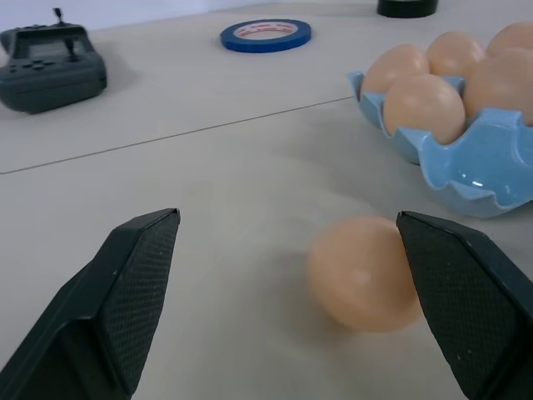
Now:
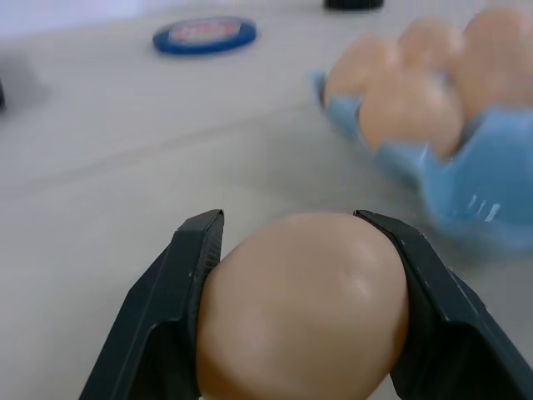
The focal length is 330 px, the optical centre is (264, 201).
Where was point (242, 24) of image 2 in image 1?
[299, 26]
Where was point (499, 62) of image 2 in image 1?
[504, 71]
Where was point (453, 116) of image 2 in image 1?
[457, 112]
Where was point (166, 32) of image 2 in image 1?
[233, 30]
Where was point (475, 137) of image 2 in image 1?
[470, 129]
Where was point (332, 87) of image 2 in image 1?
[367, 85]
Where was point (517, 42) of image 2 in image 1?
[523, 55]
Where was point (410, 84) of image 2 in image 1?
[425, 85]
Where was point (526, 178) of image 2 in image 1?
[507, 162]
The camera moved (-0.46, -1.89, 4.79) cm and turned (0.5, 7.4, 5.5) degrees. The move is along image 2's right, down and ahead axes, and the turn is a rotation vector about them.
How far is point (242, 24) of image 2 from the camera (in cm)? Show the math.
Match in image 1: (299, 26)
Lens distortion: small
Without the rotation = (299, 26) rotated by (-0.5, -7.4, -5.5) degrees = (240, 30)
Parallax in y = 30 − 24 = 6 px, too small to triangulate
Estimated depth ≈ 42.8 cm
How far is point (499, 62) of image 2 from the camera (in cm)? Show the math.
Match in image 1: (504, 71)
Lens distortion: too large to triangulate
Estimated depth ≈ 14.3 cm
